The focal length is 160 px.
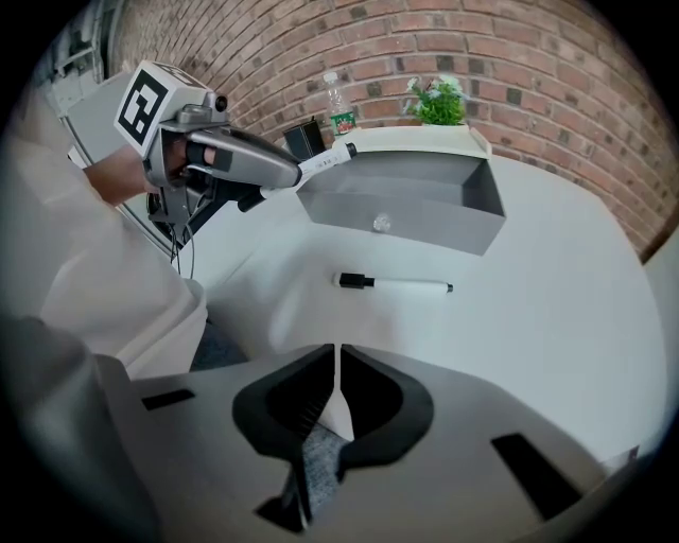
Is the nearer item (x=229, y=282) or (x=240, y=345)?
(x=240, y=345)

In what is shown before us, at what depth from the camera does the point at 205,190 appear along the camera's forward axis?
0.13 metres

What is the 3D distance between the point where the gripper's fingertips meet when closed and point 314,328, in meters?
0.05

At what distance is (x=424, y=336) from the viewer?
120 millimetres

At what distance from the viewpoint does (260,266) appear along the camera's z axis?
0.729ft

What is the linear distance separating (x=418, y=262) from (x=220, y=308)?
26.9 cm

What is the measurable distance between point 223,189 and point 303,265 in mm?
139

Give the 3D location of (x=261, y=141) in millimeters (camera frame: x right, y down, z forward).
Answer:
(-89, -147, 140)

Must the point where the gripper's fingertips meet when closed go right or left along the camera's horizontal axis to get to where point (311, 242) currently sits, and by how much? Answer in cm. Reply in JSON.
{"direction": "left", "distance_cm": 3.3}

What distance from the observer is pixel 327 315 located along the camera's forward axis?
0.506ft

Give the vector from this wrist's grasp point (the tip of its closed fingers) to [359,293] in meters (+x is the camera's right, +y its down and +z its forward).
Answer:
(0.026, -0.032, 0.052)

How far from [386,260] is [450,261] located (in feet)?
0.23

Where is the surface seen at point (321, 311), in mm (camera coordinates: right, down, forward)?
(-18, 40, 158)

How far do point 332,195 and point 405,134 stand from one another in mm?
208

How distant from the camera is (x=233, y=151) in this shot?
9.5 centimetres

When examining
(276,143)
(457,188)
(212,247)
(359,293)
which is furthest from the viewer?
(276,143)

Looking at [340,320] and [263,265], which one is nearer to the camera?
[340,320]

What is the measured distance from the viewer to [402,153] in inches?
8.05

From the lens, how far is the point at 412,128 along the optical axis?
0.775ft

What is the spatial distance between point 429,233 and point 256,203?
0.20 meters

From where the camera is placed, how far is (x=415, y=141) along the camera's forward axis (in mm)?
192

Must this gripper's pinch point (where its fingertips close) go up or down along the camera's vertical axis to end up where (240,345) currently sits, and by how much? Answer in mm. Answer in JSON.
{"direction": "down", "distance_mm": 32}

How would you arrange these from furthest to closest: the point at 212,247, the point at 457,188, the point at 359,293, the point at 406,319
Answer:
the point at 212,247, the point at 457,188, the point at 359,293, the point at 406,319

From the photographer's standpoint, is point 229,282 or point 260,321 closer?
point 260,321

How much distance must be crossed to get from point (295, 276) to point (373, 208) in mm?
122

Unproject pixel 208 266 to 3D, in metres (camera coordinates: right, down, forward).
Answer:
(-0.266, -0.011, 0.271)

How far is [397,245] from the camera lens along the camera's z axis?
0.18 m
